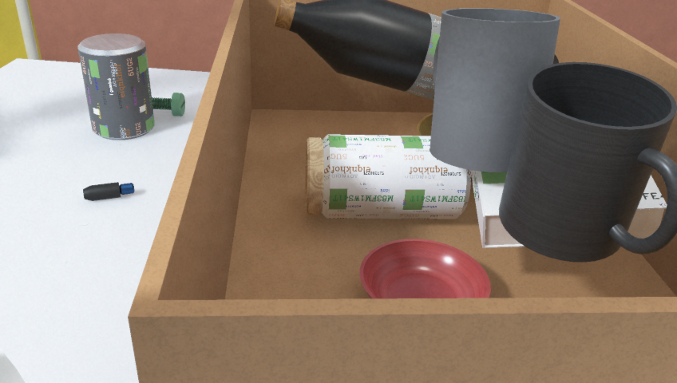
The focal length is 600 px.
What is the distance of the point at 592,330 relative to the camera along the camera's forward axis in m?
0.241

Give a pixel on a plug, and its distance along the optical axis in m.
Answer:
(107,191), 0.596 m

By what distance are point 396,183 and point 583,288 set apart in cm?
18.5

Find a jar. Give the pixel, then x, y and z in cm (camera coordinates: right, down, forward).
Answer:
(382, 179), at (3.9, -1.1, 54.3)

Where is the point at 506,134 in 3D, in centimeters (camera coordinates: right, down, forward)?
(12.6, -4.3, 44.9)

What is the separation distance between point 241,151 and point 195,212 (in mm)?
320

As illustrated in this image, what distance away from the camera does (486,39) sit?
425 millimetres

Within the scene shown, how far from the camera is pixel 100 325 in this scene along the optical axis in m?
0.453

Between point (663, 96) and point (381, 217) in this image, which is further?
point (381, 217)

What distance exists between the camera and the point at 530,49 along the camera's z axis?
42.6 cm

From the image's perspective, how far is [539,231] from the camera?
399 mm

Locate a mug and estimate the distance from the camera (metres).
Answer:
(587, 164), 0.357 metres

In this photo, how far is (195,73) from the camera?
928 millimetres

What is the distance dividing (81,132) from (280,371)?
0.588 meters

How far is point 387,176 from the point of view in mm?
544

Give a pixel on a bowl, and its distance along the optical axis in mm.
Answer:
[422,271], 516 mm

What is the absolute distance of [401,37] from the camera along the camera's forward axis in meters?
0.613

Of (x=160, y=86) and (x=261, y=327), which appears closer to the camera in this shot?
(x=261, y=327)

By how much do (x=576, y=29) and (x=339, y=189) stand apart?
365 mm

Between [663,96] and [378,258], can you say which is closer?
[663,96]

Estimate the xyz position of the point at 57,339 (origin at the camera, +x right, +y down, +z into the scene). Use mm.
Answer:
(-206, 108, 438)
